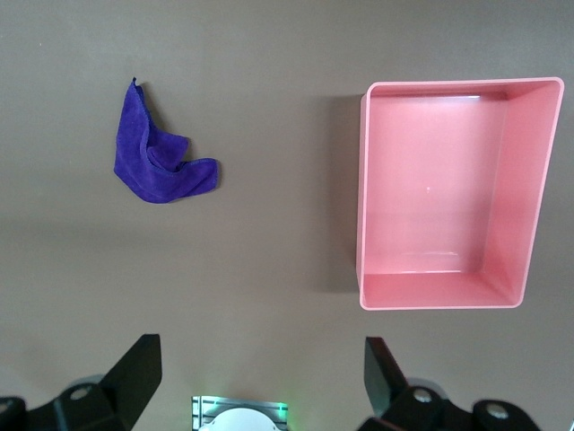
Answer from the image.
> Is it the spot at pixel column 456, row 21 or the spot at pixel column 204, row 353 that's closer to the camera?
The spot at pixel column 456, row 21.
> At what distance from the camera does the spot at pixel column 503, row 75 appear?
I'd say 51.1 cm.
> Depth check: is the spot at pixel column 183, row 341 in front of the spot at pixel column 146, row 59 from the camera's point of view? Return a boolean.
False
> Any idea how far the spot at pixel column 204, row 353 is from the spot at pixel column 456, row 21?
Somewhere around 70.4 cm.
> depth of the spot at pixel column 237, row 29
Somewhere near 50.5 cm.
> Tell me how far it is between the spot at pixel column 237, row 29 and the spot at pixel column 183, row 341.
I'd say 55.5 cm.
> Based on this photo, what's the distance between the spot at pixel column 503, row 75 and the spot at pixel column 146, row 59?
roughly 53.5 cm
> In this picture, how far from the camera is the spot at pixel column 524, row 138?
It's about 48.9 cm away.
